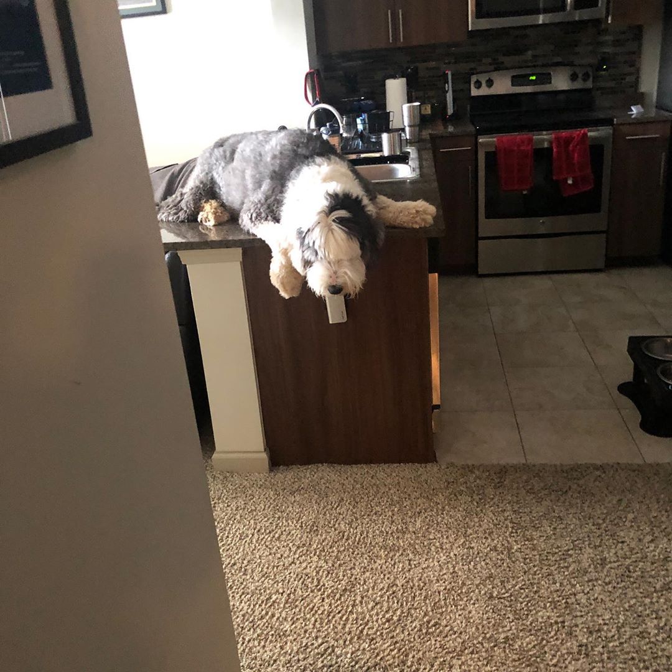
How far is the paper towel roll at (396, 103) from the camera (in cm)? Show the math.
Endpoints: (396, 78), (398, 129)
Actual size ~ 30.7 cm
Size in the image = sqrt((398 - 396)**2 + (129 - 78)**2) = 51 px
Focal length ~ 680 px
Distance = focal length * actual size / size in the image = 680 * 30.7 / 51 = 409.3 cm
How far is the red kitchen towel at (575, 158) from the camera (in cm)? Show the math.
Endpoints: (567, 131), (575, 195)
Actual size ~ 36.3 cm
Size in the image = sqrt((575 - 567)**2 + (195 - 131)**2) = 64 px
Distance = focal length * actual size / size in the image = 680 * 36.3 / 64 = 385.7 cm
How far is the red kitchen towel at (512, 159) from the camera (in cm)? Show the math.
Endpoints: (514, 134), (514, 191)
Actual size ~ 32.4 cm
Size in the image = 191 - 134 = 57 px
Distance = focal length * actual size / size in the image = 680 * 32.4 / 57 = 386.5 cm
